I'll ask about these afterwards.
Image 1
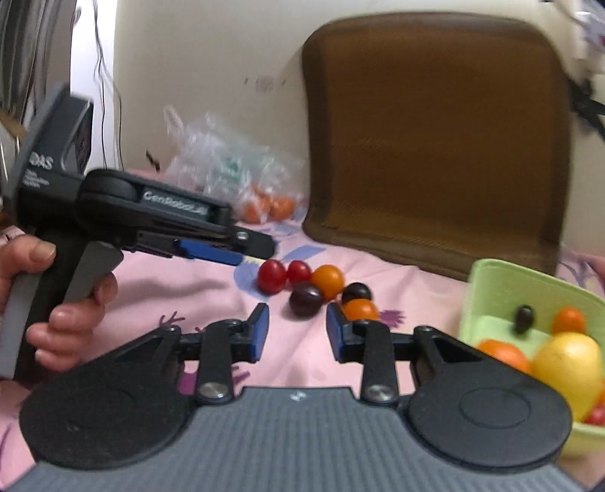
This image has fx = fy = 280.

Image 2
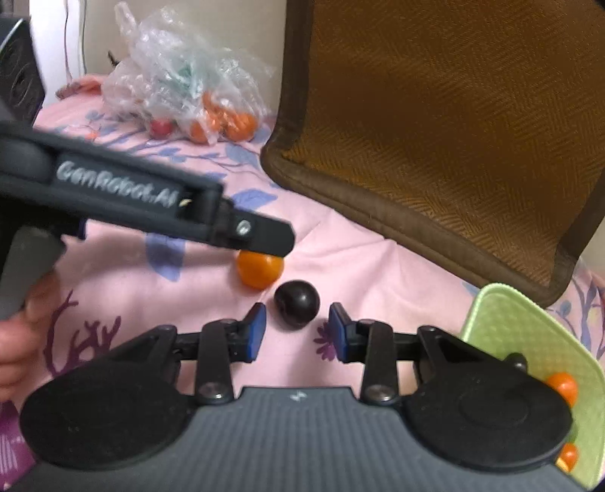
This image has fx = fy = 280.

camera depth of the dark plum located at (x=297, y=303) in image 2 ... 0.16 metres.
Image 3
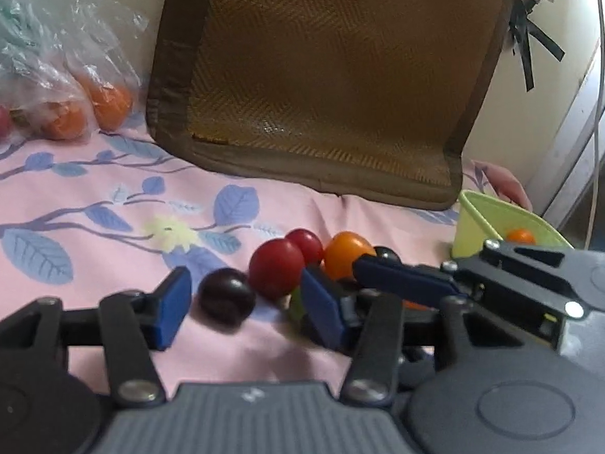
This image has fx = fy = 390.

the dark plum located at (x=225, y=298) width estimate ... 0.03 metres.
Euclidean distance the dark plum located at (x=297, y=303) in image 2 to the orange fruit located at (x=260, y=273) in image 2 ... 0.03 metres.
